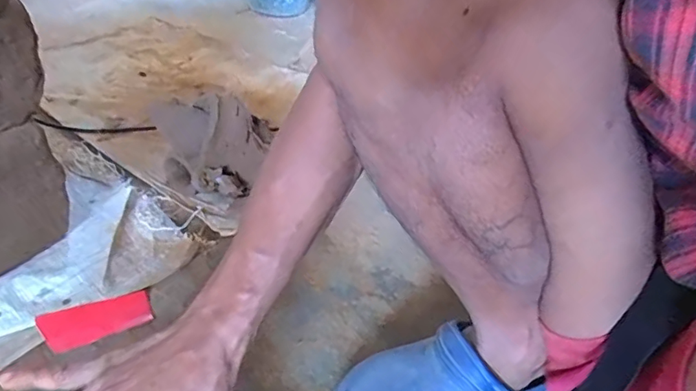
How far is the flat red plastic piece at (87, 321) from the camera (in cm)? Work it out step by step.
Edges: (41, 336), (151, 308)
Physical span ≈ 12.5 cm
Span in the image = √((151 - 41)² + (336 - 308)²) = 114 px
Focal length ≈ 490 px
Depth = focal length · physical span / span in the image = 490 · 12.5 / 114 = 53.7 cm
